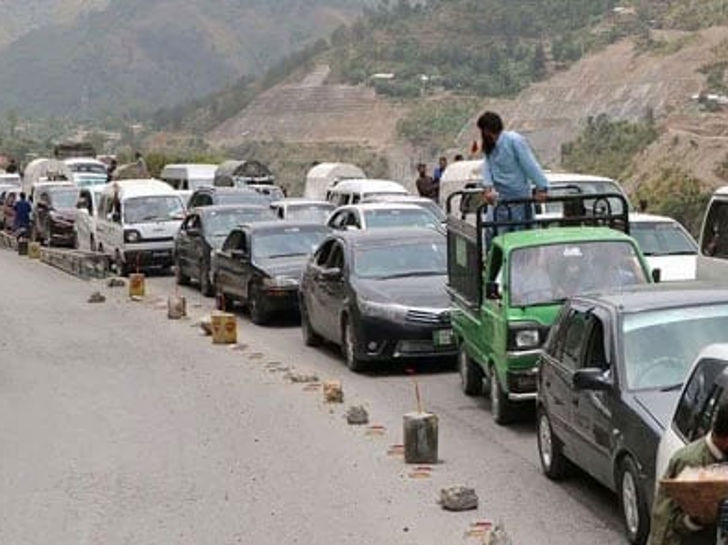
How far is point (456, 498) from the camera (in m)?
11.38
